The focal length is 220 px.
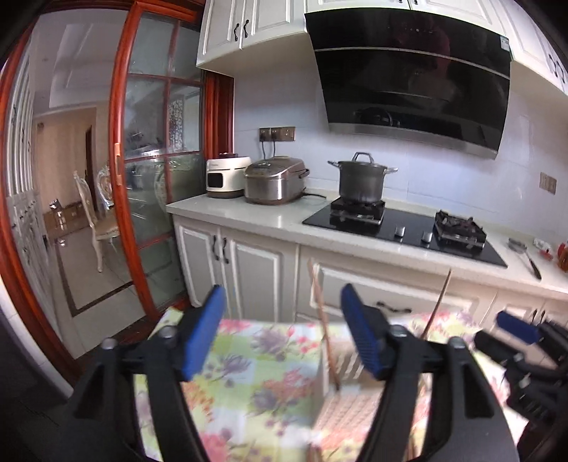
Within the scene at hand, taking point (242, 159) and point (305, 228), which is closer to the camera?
point (305, 228)

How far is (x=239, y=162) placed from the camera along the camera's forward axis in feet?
3.67

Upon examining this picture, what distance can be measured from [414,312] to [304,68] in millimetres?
1353

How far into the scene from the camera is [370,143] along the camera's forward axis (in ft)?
3.36

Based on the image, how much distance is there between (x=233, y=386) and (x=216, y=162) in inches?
41.71

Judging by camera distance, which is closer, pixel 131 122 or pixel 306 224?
pixel 306 224

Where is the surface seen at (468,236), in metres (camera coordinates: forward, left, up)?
(0.631, -0.731, -0.008)

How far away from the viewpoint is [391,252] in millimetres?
583

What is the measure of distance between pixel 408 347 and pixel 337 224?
29.08 inches

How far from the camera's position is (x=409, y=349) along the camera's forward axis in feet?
0.20

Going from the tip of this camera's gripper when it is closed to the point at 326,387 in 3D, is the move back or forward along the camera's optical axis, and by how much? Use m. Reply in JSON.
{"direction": "forward", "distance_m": 0.048}

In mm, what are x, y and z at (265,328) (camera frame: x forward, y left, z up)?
(439, 37, -203)

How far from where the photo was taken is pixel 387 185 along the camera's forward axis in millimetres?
1056

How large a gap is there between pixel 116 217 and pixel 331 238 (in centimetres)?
109.3

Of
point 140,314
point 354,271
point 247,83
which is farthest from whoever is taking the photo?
point 140,314

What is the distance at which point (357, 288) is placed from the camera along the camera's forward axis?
700mm

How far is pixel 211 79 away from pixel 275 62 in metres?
0.50

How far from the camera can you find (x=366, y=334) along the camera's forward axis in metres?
0.08

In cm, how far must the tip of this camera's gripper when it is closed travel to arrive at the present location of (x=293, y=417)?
27.3

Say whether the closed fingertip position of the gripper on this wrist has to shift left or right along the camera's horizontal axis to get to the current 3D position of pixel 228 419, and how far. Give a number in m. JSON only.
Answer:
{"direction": "left", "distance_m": 0.083}

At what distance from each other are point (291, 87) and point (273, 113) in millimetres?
204

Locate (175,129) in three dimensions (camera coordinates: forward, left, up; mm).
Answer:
(1157, 682, 664)

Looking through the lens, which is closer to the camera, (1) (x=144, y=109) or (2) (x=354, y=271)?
(2) (x=354, y=271)

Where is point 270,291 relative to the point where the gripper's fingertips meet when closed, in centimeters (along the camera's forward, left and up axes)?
(78.3, 5.2, -20.8)

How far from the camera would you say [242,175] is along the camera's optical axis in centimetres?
112.8

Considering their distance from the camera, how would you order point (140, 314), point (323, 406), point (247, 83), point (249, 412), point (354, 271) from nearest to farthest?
point (323, 406) < point (249, 412) < point (354, 271) < point (247, 83) < point (140, 314)

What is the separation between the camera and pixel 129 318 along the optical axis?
4.177 ft
